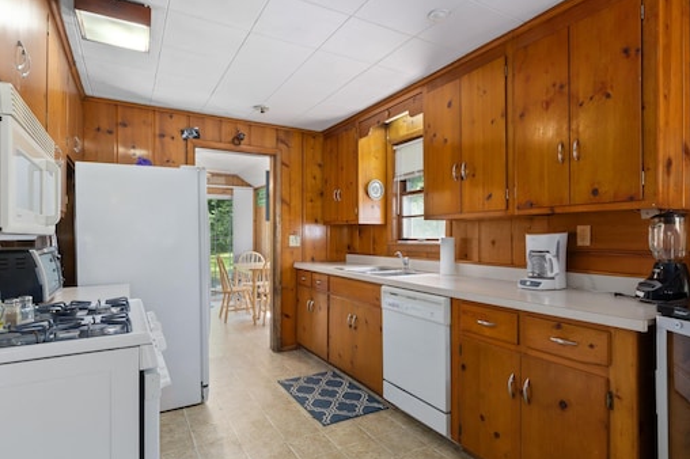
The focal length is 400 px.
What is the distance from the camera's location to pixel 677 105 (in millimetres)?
1717

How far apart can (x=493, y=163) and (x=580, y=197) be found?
60 centimetres

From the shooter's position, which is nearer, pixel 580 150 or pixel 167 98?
pixel 580 150

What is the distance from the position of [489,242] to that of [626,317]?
136 centimetres

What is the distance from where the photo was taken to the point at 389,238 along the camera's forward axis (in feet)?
12.7

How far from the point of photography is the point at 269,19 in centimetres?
225

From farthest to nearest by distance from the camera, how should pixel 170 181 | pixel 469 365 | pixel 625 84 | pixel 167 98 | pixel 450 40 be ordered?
1. pixel 167 98
2. pixel 170 181
3. pixel 450 40
4. pixel 469 365
5. pixel 625 84

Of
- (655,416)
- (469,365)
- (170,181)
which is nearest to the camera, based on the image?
(655,416)

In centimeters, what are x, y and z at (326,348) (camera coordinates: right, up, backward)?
(-16, -111, -366)

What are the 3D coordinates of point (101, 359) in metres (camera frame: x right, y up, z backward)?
(-0.71, -0.38, -1.18)

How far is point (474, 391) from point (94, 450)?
1672 millimetres

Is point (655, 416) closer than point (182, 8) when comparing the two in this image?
Yes

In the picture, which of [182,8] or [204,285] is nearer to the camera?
[182,8]

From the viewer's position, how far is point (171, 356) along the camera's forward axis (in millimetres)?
2883

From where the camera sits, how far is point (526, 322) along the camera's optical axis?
177 cm

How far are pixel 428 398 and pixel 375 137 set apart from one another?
8.32 ft

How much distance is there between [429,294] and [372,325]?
77cm

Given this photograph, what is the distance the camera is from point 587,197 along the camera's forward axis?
190cm

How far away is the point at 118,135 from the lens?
3.60 m

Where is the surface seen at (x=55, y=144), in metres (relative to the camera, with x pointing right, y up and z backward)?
(-1.41, 0.41, -2.01)

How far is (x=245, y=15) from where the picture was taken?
7.24ft

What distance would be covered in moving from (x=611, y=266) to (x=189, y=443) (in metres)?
2.59

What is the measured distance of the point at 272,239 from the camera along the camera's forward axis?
435cm
